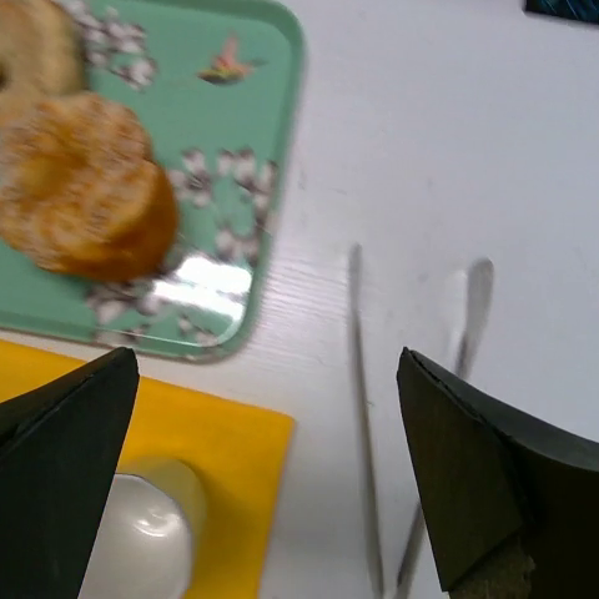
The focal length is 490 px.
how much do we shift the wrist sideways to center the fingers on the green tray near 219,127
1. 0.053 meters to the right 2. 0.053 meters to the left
2
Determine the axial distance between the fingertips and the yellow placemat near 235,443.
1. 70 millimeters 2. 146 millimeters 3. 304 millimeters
1
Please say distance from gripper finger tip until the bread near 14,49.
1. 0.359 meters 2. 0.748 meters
1
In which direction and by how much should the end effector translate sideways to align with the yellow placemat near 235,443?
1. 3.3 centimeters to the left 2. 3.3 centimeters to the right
1
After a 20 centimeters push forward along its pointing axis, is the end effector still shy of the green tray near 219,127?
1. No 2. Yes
2
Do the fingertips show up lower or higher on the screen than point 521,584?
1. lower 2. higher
2
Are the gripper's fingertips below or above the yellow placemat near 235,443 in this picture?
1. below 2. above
2
